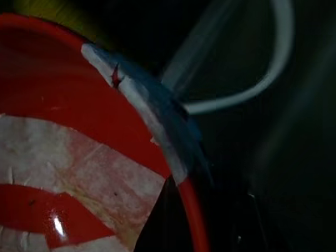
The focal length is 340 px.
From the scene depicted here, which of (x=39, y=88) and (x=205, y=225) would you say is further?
(x=39, y=88)

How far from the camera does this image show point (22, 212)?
15.3 cm

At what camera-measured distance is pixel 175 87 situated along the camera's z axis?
1.302 feet

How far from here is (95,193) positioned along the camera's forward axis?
0.146 m

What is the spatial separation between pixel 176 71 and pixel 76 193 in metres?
0.272

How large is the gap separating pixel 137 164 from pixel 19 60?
0.056 m

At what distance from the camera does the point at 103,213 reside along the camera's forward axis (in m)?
0.146

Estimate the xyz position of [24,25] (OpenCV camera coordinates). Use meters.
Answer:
(-0.035, -0.025, 0.082)

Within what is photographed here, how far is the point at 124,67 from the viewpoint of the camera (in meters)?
0.073

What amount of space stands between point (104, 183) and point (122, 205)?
0.012m

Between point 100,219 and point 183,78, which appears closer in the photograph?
point 100,219

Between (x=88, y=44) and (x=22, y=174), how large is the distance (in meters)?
0.097

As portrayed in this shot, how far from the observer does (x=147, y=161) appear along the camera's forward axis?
5.12 inches

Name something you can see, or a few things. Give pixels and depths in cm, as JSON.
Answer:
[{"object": "red bowl", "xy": [22, 177], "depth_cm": 15.0}]

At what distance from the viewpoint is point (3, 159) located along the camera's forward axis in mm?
146

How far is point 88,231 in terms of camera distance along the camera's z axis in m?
0.149

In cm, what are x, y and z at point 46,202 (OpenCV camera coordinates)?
(-5.5, 3.5, 15.3)

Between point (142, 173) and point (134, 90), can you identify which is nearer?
point (134, 90)
